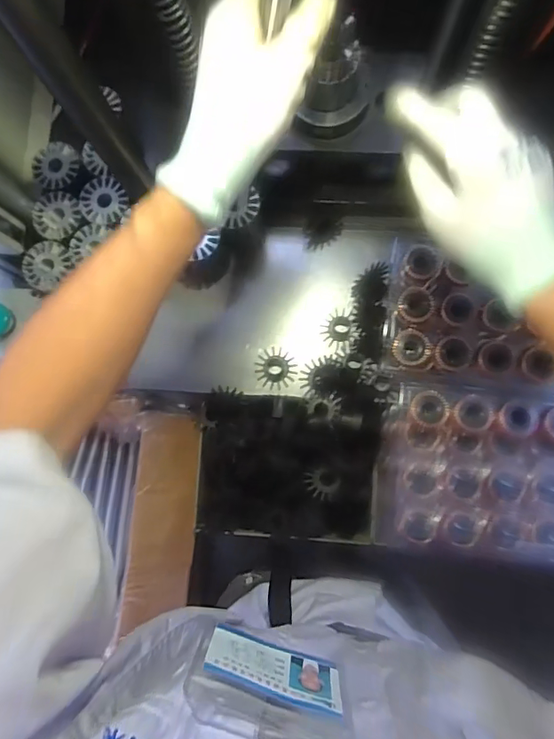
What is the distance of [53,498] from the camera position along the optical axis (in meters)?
0.280

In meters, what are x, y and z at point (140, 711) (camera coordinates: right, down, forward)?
(-0.069, 0.172, 0.249)

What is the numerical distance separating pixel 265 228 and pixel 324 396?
21.1 centimetres

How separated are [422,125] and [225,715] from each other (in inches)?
15.16

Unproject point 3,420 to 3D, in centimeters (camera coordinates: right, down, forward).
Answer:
(-16.2, 3.0, 29.3)

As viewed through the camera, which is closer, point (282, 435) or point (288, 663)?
point (288, 663)

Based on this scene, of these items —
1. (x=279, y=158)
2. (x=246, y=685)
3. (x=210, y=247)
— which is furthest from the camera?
(x=279, y=158)

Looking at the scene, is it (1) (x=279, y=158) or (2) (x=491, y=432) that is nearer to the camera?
(2) (x=491, y=432)

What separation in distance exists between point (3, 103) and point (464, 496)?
67.9 cm

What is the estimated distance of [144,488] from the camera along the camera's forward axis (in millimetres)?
572

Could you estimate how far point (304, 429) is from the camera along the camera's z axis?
0.546 meters

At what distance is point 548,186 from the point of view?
32.0 centimetres

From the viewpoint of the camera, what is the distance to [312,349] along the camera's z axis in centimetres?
58.2

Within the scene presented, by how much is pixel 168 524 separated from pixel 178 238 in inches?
15.58

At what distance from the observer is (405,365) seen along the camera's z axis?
532 mm

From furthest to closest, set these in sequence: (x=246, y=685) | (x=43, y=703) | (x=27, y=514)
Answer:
1. (x=246, y=685)
2. (x=27, y=514)
3. (x=43, y=703)

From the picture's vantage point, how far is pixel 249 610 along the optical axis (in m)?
0.544

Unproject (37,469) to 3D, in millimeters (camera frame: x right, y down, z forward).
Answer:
(-138, 58, 285)

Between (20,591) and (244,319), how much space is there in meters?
0.395

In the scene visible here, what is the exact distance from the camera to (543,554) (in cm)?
50.8

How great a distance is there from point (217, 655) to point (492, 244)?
31.4 centimetres

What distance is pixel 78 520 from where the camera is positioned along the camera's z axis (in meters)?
0.283

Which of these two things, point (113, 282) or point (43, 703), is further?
point (113, 282)
